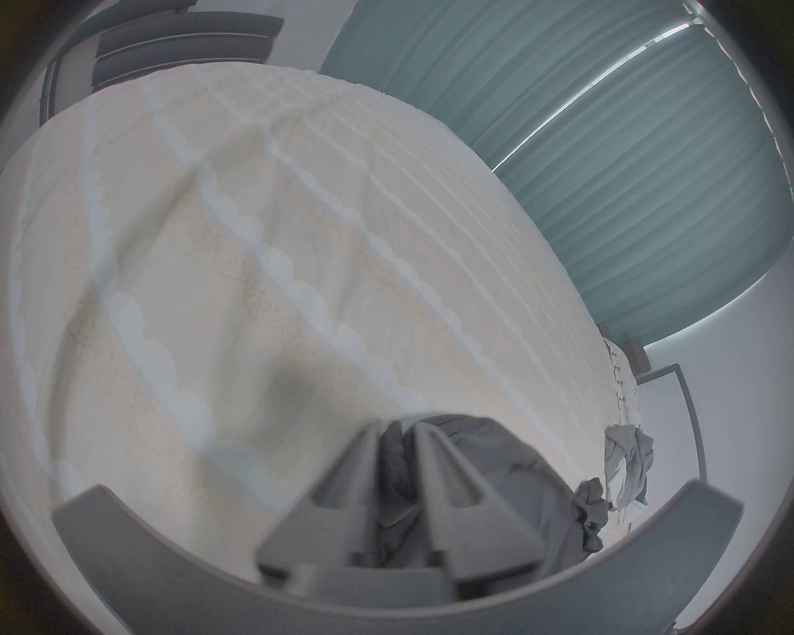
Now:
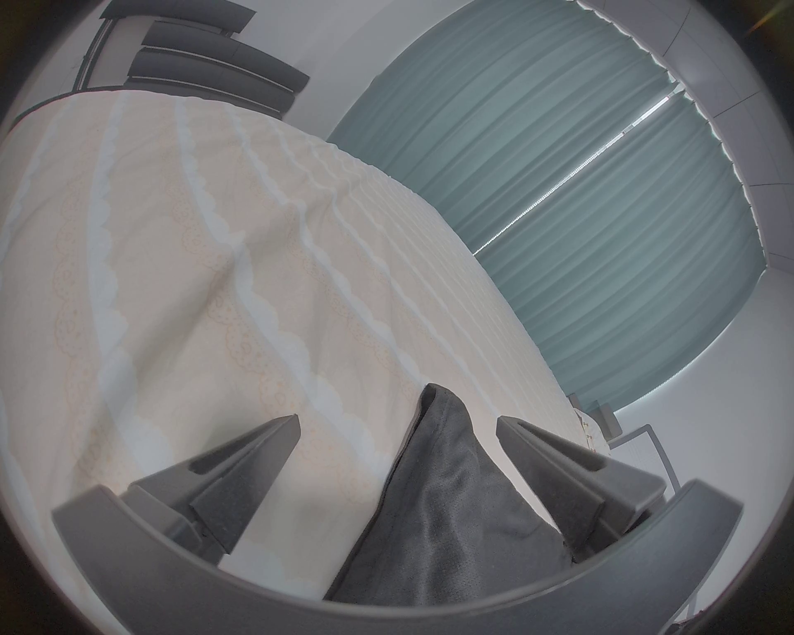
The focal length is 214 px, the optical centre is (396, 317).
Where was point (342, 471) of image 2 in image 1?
[288, 332]
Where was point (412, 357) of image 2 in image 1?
[387, 241]
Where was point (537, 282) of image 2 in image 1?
[565, 200]
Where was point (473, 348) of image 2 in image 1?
[475, 247]
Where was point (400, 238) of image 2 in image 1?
[389, 143]
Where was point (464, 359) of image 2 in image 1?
[460, 253]
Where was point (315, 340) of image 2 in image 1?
[272, 221]
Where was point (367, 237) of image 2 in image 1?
[345, 142]
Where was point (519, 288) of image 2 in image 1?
[545, 206]
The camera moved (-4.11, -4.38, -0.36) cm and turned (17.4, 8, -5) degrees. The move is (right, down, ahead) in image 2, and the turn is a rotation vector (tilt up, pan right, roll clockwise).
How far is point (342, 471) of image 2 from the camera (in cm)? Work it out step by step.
Match in image 1: (288, 332)
Lens distortion: too large to triangulate
Depth by eye ≈ 8.7 cm
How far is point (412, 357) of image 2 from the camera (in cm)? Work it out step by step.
Match in image 1: (387, 241)
Lens distortion: small
Corrected for the turn = (387, 241) rotated by (-17.4, -8, 5) degrees = (362, 307)
Shift in x = 362 - 412 = -50 px
Pixels from centre = 362 - 396 = -34 px
Depth = (focal length * move right - pixels from centre * move ahead) / shift = (214 * (-4.11) - (-34) * (-0.36)) / (-50) = (-879.54 - 12.24) / (-50) = -891.78 / (-50) = 17.8 cm
